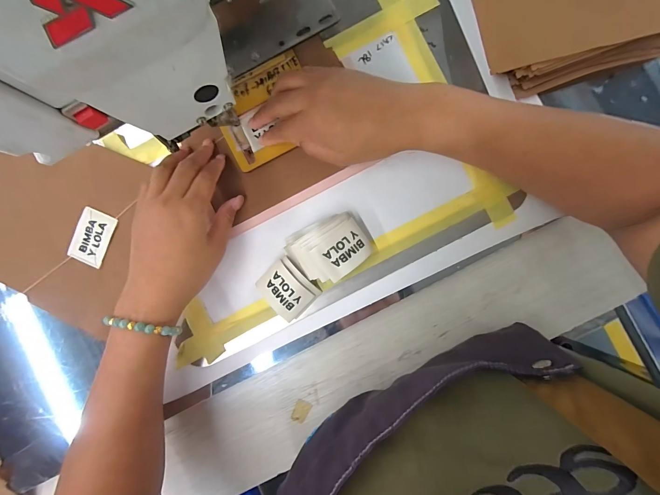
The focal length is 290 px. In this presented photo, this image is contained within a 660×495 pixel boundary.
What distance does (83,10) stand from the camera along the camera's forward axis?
120 mm

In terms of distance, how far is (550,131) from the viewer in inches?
8.73

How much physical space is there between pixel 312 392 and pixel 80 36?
33.8 centimetres

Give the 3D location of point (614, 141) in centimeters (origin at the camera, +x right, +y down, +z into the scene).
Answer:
(21.0, -7.9, 21.8)

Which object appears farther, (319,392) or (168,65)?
(319,392)

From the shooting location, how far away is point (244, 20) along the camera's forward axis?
0.303 metres

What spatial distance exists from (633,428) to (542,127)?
198 millimetres

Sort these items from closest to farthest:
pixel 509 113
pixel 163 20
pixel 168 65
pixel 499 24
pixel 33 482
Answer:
pixel 163 20 < pixel 168 65 < pixel 509 113 < pixel 499 24 < pixel 33 482

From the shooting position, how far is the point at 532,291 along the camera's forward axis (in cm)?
32.0

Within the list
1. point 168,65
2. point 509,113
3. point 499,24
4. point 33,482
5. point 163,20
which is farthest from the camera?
point 33,482

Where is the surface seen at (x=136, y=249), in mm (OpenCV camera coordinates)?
(-170, 1, 259)

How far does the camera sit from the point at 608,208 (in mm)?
239

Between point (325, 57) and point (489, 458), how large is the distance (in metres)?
0.374

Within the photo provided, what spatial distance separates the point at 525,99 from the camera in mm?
303

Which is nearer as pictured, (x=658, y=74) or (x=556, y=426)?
(x=556, y=426)

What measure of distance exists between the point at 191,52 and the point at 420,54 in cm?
23.9

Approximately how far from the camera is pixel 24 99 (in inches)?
6.17

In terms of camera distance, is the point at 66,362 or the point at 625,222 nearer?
the point at 625,222

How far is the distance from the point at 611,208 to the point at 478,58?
0.631 feet

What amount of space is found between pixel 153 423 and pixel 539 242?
0.425m

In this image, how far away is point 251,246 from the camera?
317 millimetres

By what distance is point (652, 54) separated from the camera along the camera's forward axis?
299 millimetres

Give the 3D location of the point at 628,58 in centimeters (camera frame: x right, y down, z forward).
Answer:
(29.7, -18.8, 29.4)
